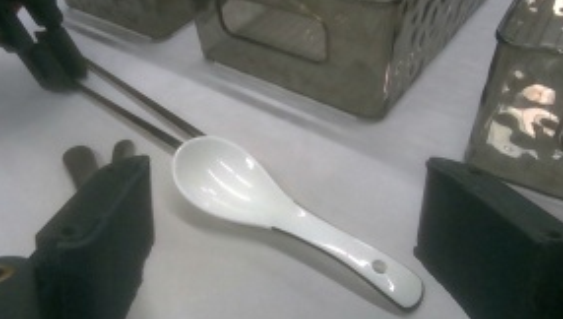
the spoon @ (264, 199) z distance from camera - 222 mm.
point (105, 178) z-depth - 85 mm.
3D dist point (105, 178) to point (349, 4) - 168 mm.
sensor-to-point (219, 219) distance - 221 mm.
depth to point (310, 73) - 266 mm.
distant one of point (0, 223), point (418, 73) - Point (418, 73).
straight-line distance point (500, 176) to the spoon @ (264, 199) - 118 mm.
